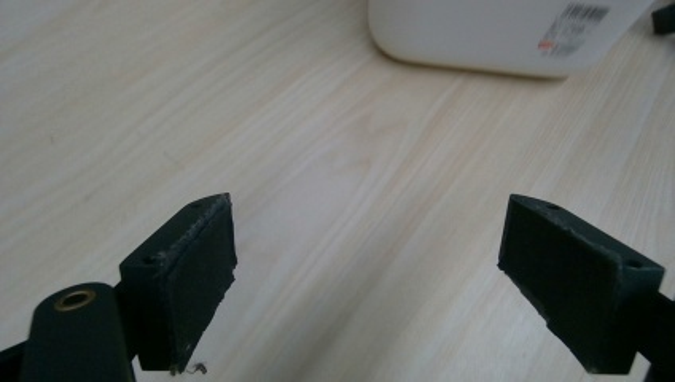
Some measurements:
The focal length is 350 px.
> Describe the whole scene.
A pale surface with a wood-grain pattern fills most of the view. Two dark gripper jaws reach in from the lower left and lower right, with an open gap between them. At the top, the lower part of a white container with a printed label is visible.
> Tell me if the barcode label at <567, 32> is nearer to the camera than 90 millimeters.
No.
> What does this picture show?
Two black gripper jaws are held open over a pale wood-grain surface, with part of a white container near the top.
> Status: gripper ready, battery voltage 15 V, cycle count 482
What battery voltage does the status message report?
15 V
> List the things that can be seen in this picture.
Gripper jaws, white container, label, wood-grain surface
